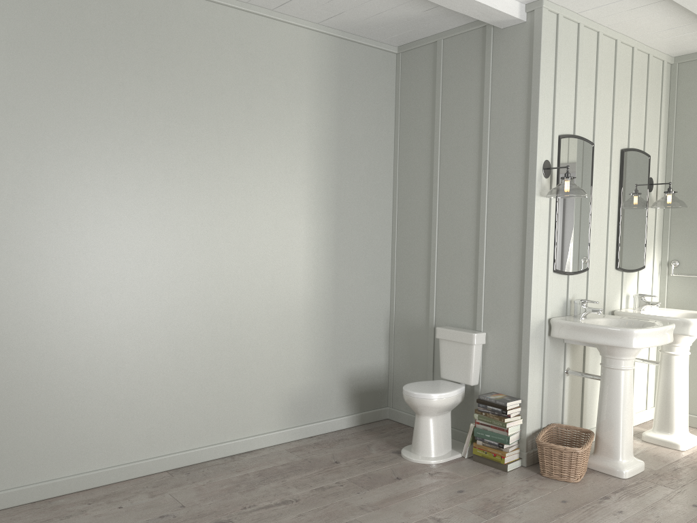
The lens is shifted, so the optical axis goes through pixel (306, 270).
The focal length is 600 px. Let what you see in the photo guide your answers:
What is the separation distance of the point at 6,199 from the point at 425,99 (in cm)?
278

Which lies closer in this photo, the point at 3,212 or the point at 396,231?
the point at 3,212

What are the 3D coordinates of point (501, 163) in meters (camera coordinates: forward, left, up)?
(3.76, -1.22, 0.67)

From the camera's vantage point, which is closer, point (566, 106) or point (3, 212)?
point (3, 212)

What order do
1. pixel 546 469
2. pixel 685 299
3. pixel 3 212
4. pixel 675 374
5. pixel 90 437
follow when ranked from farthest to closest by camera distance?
1. pixel 685 299
2. pixel 675 374
3. pixel 546 469
4. pixel 90 437
5. pixel 3 212

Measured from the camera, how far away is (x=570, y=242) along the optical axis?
381 centimetres

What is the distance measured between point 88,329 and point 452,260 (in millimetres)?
2352

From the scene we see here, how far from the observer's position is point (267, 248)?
3.84 metres

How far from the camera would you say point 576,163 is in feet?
12.5

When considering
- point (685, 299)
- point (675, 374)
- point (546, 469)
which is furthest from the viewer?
point (685, 299)

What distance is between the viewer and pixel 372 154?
14.3 feet

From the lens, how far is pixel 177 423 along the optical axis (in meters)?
3.53

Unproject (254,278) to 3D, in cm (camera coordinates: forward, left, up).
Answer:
(380, 33, -5)

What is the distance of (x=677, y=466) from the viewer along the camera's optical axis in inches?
146

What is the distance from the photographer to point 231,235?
368cm

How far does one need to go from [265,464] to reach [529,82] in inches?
110

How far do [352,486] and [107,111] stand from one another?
7.95ft

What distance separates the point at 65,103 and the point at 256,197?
1.22 meters

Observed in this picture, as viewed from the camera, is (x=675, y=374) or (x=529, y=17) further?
(x=675, y=374)

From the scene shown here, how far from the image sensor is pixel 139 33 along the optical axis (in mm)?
3265

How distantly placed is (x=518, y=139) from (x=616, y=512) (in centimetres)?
214

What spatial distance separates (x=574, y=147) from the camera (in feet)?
12.4

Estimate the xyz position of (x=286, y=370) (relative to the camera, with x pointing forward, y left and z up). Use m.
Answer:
(3.99, 0.13, -0.66)
